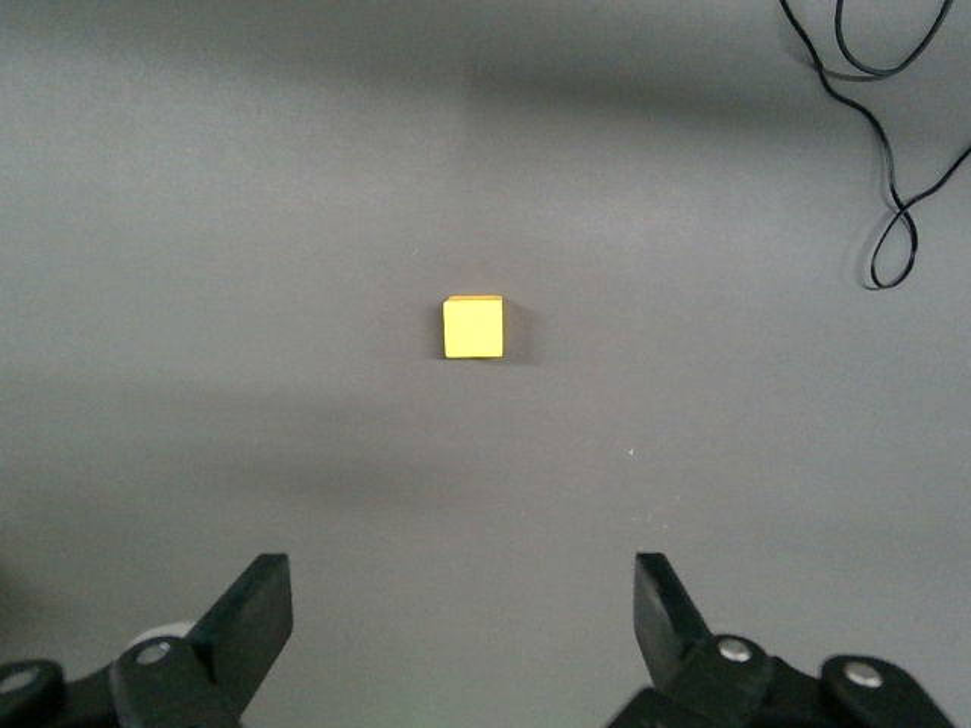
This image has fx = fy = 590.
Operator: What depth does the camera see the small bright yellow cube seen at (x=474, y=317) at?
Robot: ~49.7 centimetres.
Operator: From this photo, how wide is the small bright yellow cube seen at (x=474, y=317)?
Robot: ~4.9 centimetres.
